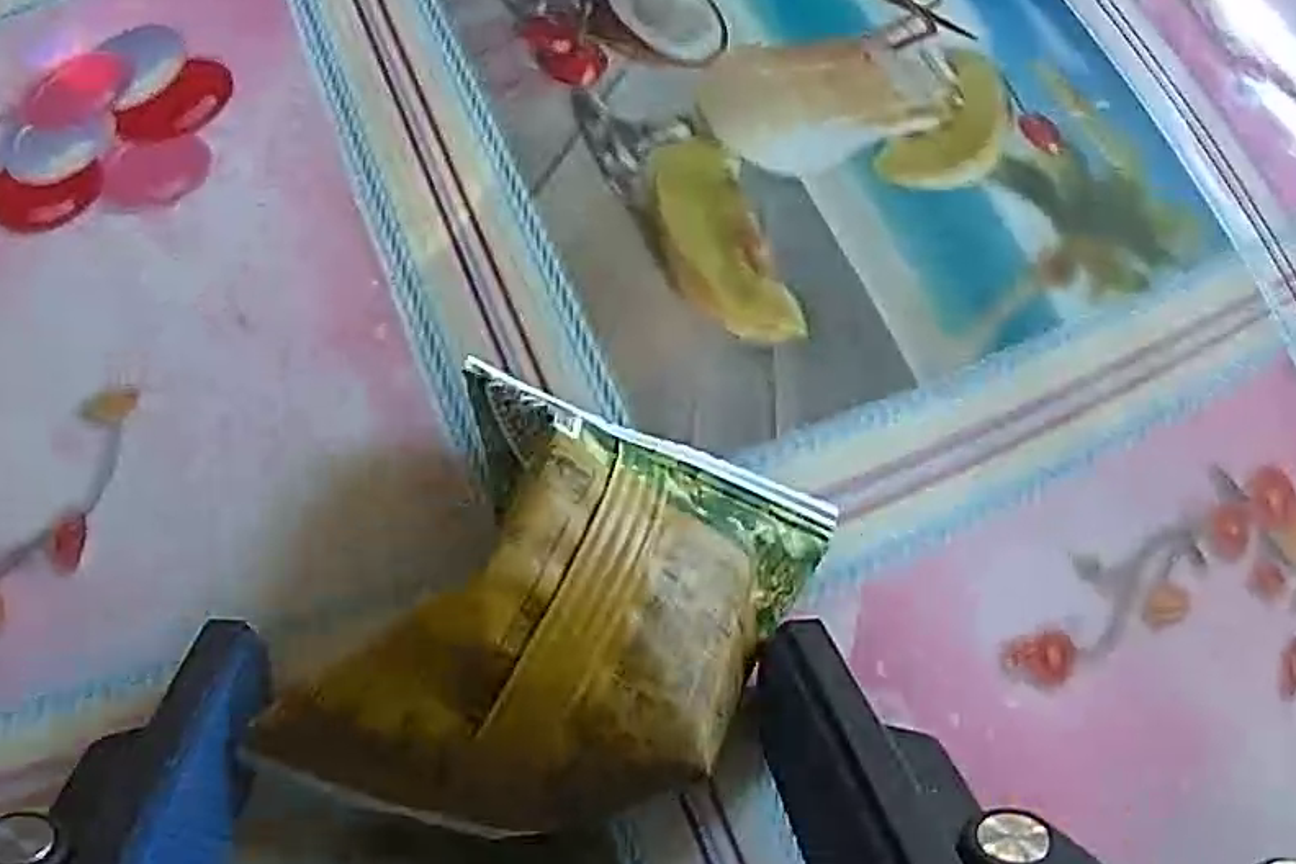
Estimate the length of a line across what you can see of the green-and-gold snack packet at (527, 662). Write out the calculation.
Real span: about 4.9 cm
Opposite edges: (444, 824), (645, 436)
Apparent span = sqrt((645 - 444)^2 + (824 - 436)^2) = 437 px
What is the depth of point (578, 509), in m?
0.106
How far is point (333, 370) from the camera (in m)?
0.140
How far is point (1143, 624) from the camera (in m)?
0.128
